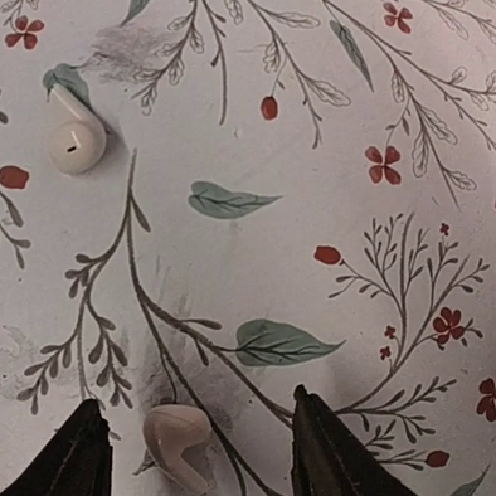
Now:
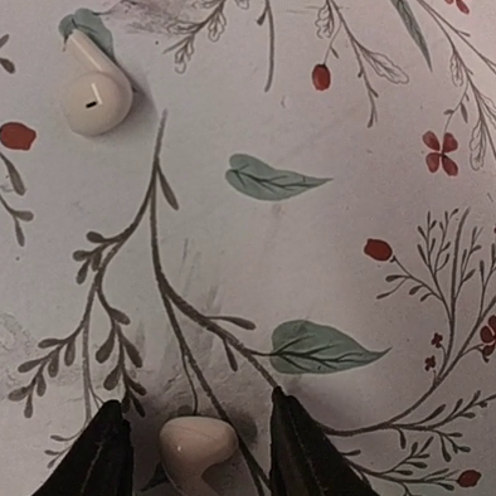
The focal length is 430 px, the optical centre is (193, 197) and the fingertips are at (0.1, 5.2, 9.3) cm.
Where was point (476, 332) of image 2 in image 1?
[429, 324]
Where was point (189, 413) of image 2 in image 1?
[169, 403]
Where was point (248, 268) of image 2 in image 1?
[212, 277]
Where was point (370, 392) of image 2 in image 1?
[330, 380]
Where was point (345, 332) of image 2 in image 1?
[302, 329]
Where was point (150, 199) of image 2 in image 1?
[126, 224]
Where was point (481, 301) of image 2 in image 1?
[431, 295]
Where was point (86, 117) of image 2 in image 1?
[68, 159]
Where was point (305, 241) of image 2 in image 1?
[260, 251]
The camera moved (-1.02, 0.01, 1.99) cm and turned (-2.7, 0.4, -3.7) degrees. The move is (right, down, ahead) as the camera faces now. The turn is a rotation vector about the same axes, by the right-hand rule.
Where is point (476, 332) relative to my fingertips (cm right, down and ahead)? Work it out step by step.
Same point in image 1: (429, 324)
Lens distortion: too large to triangulate
Depth ≈ 10.2 cm
Right of the camera ≈ 8.2 cm
Down from the camera ≈ 3.9 cm
From the fingertips = (right, down, depth) − fingertips = (8.2, 3.9, 10.2) − (0.1, 5.2, 9.3) = (8.1, -1.3, 0.9) cm
Between the fingers? no
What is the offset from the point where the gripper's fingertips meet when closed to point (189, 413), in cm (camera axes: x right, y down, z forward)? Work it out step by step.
Same point in image 1: (169, 403)
Lens distortion: large, but it has little effect on this depth
Corrected for the turn = (169, 403) rotated by (2.7, -0.4, 3.7) degrees = (154, 377)
Shift in y = 377 − 413 = -36 px
Pixels from centre = 377 − 197 = 180 px
Depth = (focal length × move down − pixels from centre × move ahead) ÷ shift = (430 × 0.01 − 180 × 1.99) ÷ (-36) = (4.3 − 358.2) ÷ (-36) = -353.9 ÷ (-36) = 9.8 cm
Right of the camera ≈ -0.1 cm
Down from the camera ≈ 5.4 cm
From the fingertips = (right, down, depth) − fingertips = (-0.1, 5.4, 9.8) − (0.1, 5.2, 9.3) = (-0.2, 0.2, 0.5) cm
Between the fingers? yes
